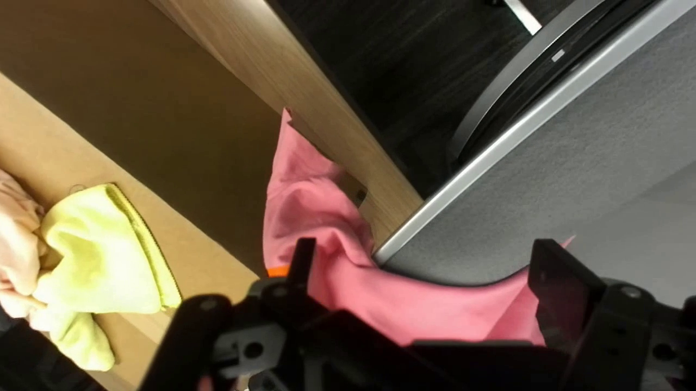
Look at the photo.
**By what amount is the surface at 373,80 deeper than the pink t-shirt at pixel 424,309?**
107.4 cm

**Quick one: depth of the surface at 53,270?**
44.3 cm

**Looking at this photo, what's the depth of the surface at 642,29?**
13.6 cm

